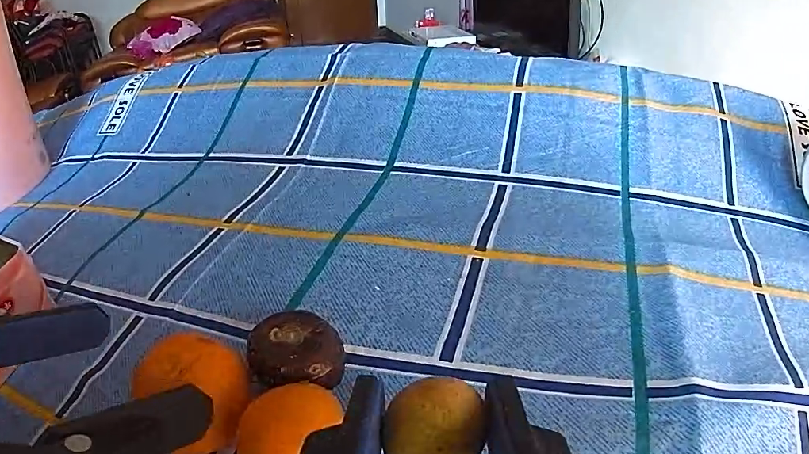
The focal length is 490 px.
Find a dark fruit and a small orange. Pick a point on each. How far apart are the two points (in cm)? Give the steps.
Dark fruit: pixel (294, 346), depth ≈ 17.5 cm
Small orange: pixel (281, 417), depth ≈ 14.0 cm
Gap in the image plane ≈ 1.7 cm
Depth gap = 17.5 − 14.0 = 3.5 cm
Total distance = √(gap in the image plane² + depth gap²) = √(1.7² + 3.5²) = 3.9 cm
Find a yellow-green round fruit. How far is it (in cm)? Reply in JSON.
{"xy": [435, 421], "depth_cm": 10.7}
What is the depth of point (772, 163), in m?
0.283
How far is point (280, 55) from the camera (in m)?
0.393
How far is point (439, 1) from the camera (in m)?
2.798
